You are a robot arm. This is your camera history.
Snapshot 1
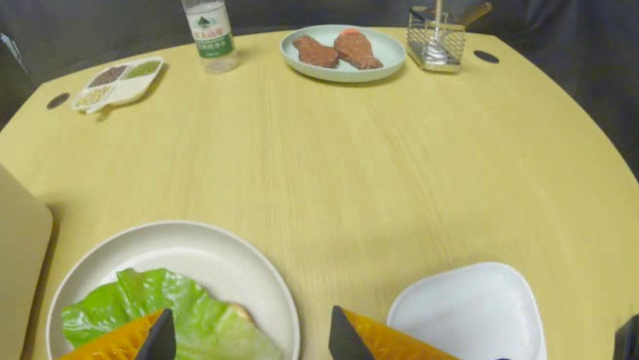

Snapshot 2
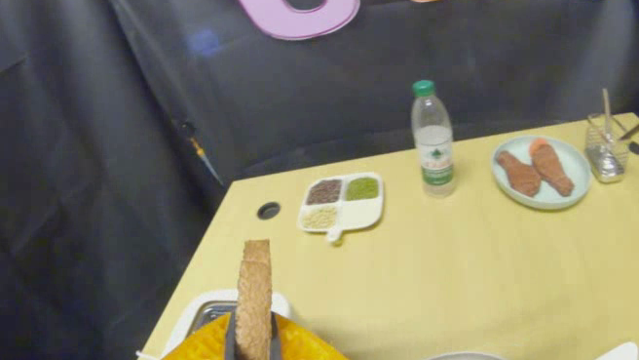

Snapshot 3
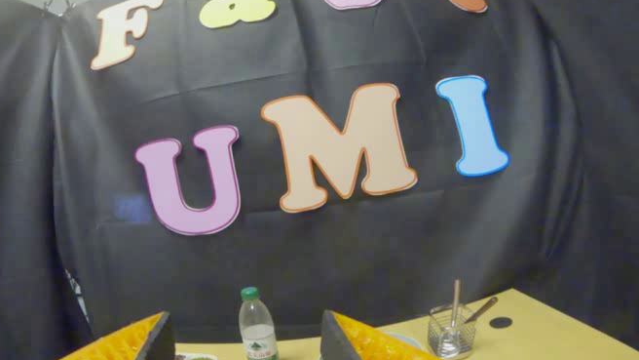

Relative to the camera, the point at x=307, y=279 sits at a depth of 83 cm.
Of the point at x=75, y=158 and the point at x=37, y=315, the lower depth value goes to the point at x=37, y=315.
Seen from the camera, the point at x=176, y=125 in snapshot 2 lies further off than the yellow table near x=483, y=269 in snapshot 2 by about 39 cm.
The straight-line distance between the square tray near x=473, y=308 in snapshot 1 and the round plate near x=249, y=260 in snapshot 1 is 20 cm.
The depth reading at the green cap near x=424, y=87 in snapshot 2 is 47 cm.
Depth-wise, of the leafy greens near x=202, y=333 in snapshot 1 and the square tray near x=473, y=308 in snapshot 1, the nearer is the leafy greens.
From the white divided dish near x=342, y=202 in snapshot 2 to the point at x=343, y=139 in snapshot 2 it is 31 cm.
